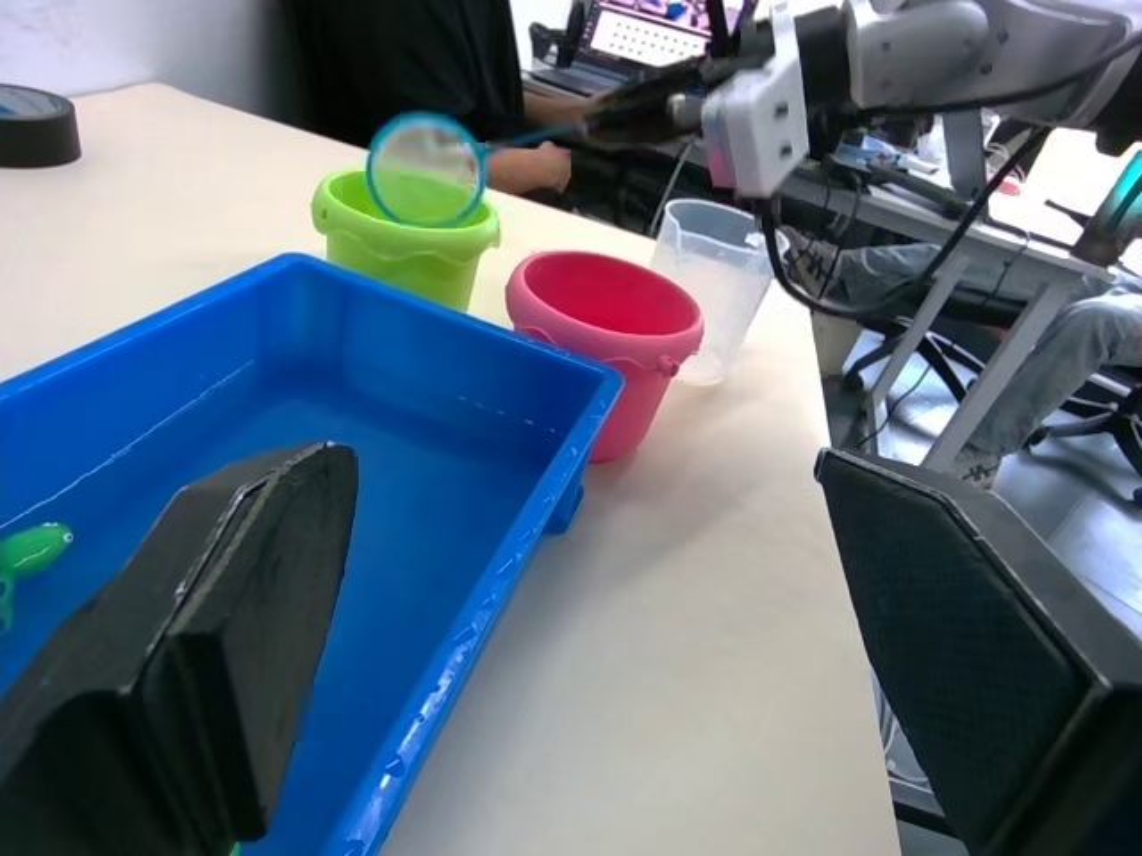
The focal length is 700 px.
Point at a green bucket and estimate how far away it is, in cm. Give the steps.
Location: (430, 263)
Edges: (315, 198), (478, 257)
Size in the image = √((478 − 315)² + (257 − 198)²) = 173 px
Actual size ≈ 9.3 cm
Distance from the camera = focal length × actual size / size in the image = 700 × 9.3 / 173 = 37.6 cm
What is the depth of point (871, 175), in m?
1.113
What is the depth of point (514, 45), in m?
1.141
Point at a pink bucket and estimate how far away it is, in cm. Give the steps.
Location: (600, 307)
Edges: (569, 251), (658, 406)
Size in the image = √((658 − 569)² + (406 − 251)²) = 179 px
Actual size ≈ 9.9 cm
Distance from the camera = focal length × actual size / size in the image = 700 × 9.9 / 179 = 38.7 cm
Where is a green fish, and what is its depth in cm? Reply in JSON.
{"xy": [29, 551], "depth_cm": 21.9}
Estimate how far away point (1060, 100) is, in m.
0.314
